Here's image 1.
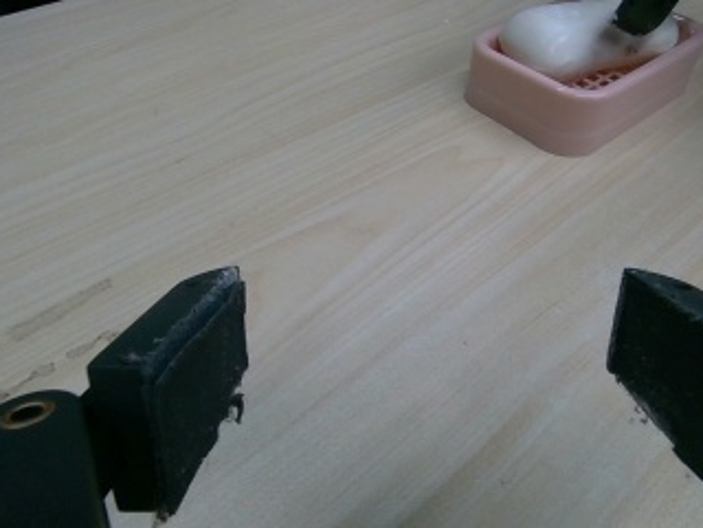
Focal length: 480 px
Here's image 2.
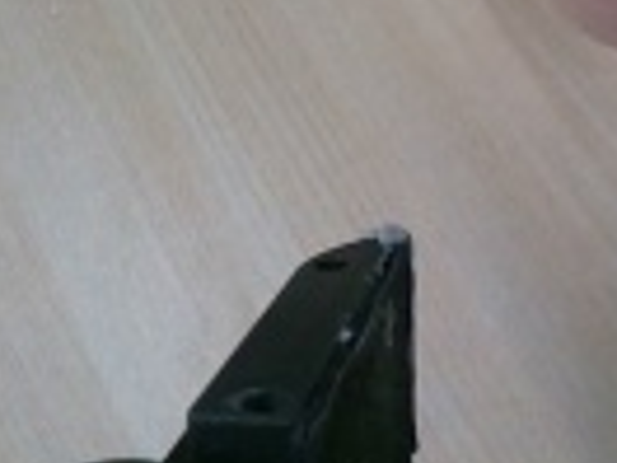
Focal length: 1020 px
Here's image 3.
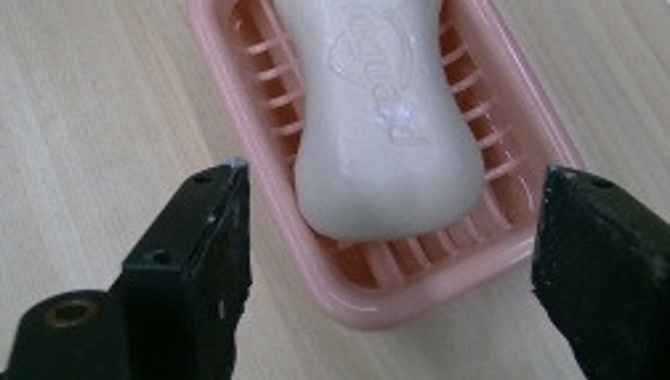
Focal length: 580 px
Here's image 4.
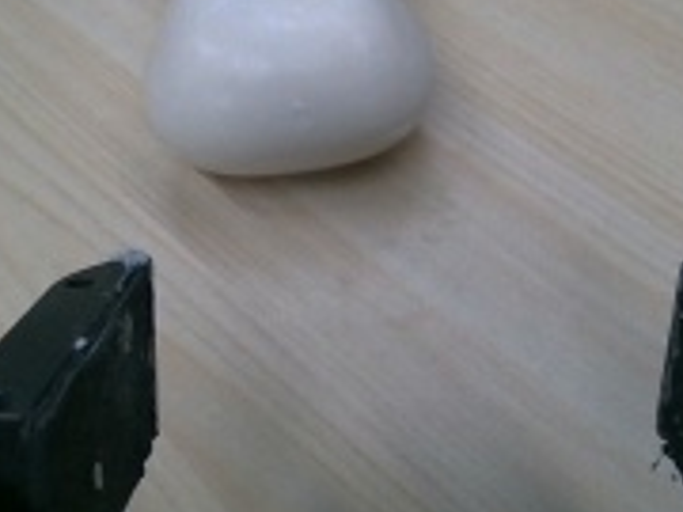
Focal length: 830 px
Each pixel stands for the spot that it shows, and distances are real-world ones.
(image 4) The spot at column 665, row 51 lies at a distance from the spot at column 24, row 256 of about 0.133 m.
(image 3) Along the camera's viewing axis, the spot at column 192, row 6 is 0.172 m out.
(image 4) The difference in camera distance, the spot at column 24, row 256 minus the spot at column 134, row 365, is 0.066 m.
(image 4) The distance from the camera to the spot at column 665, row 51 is 0.169 m.
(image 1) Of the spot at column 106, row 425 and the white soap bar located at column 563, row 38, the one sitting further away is the white soap bar located at column 563, row 38.
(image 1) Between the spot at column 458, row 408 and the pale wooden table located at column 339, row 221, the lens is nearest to the spot at column 458, row 408.
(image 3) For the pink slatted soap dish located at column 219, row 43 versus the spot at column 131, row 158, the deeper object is the spot at column 131, row 158.
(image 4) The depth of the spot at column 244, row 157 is 0.141 m.
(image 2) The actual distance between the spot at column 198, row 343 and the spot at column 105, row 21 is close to 0.066 m.
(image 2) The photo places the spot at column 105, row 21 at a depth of 0.206 m.
